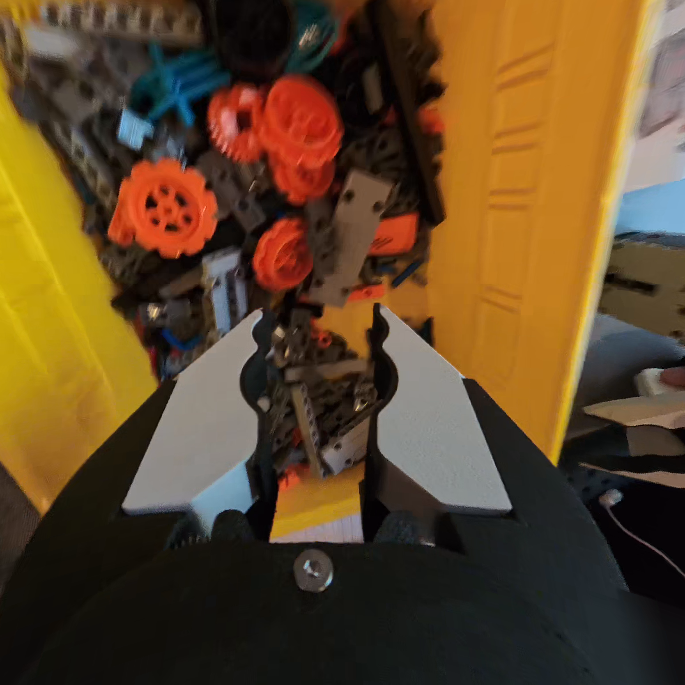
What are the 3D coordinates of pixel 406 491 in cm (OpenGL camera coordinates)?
(1.3, -3.0, -6.8)

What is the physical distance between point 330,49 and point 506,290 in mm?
133

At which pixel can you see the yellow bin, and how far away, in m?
(31, 244), 0.115 m

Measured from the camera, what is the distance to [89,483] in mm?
64

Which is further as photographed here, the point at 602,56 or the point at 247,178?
the point at 247,178

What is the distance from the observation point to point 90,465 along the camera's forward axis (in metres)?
0.07

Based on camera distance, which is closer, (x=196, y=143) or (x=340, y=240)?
(x=196, y=143)

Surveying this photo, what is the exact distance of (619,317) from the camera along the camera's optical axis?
0.25 m

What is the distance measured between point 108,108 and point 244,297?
0.315 ft

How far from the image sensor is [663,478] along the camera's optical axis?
0.28m

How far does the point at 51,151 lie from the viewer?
0.13m

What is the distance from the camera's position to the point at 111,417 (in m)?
0.15

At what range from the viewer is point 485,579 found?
0.167 feet

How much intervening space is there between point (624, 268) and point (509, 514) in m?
0.26

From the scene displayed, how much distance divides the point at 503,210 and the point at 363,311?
0.10 meters

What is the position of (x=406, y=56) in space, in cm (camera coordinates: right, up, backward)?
(2.8, 12.8, -14.8)

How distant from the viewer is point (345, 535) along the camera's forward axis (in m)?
0.32

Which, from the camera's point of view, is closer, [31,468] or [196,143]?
[31,468]
